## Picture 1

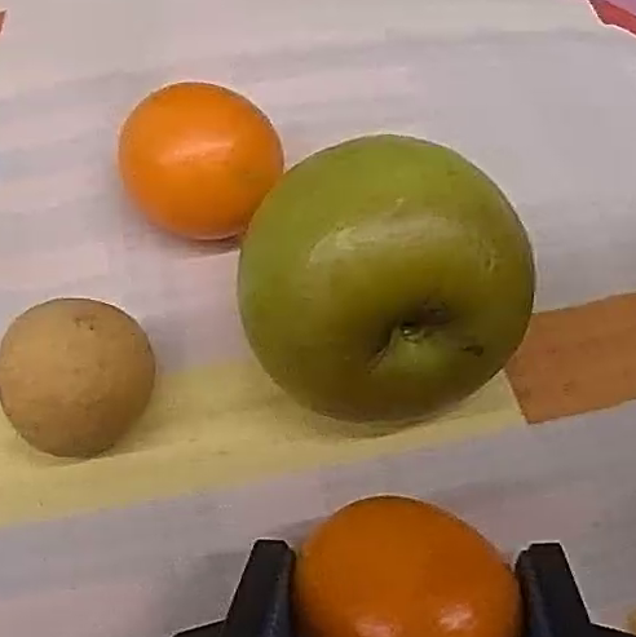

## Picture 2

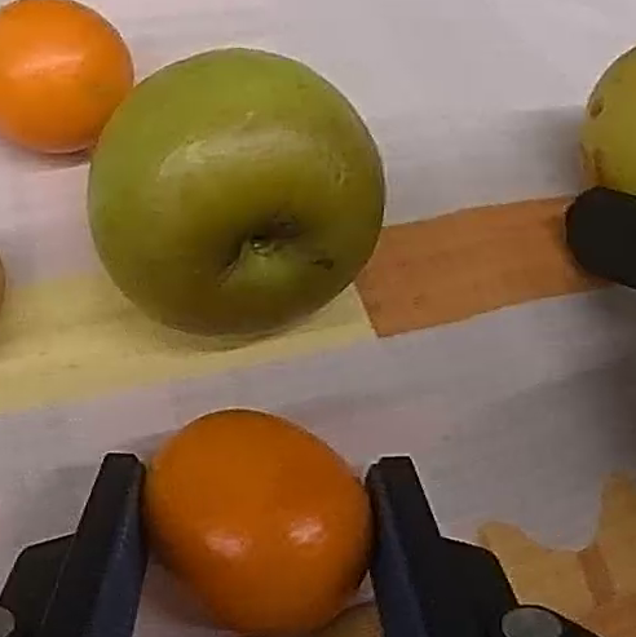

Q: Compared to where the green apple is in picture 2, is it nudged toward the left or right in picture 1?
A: Right
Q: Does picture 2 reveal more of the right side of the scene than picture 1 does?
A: Yes
